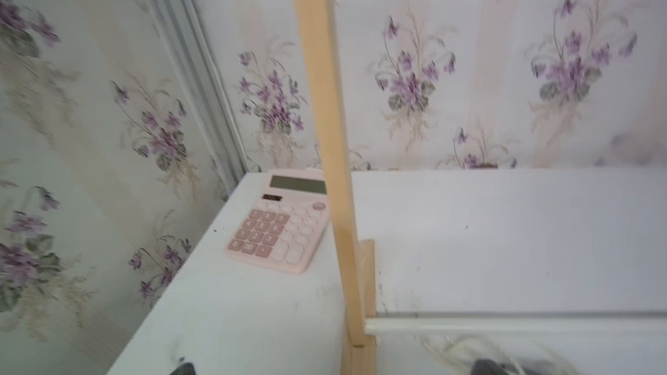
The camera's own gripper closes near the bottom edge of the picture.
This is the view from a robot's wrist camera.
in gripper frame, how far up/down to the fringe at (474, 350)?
down 11.9 cm
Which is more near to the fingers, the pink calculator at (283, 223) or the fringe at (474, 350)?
the fringe
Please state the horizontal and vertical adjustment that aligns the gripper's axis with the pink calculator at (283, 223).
left 7.0 cm / down 8.7 cm
